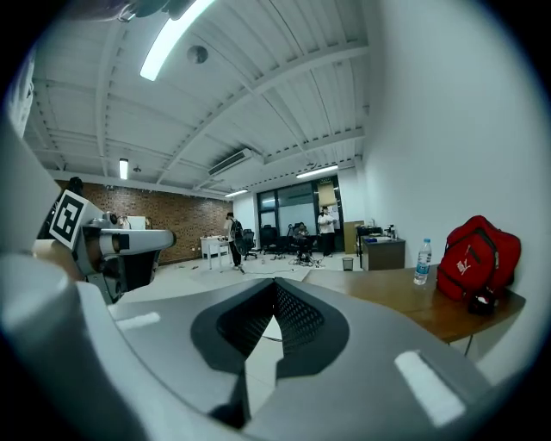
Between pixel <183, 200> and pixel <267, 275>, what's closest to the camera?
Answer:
pixel <267, 275>
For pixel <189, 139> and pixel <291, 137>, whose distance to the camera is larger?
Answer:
pixel <291, 137>
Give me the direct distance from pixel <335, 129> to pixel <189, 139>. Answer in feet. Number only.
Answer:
9.5
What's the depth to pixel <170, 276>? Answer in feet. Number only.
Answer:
8.3
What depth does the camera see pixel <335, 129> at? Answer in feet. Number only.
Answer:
7.5
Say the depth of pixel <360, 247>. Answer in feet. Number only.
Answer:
7.8
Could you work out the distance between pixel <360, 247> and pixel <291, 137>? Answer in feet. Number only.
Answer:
9.0
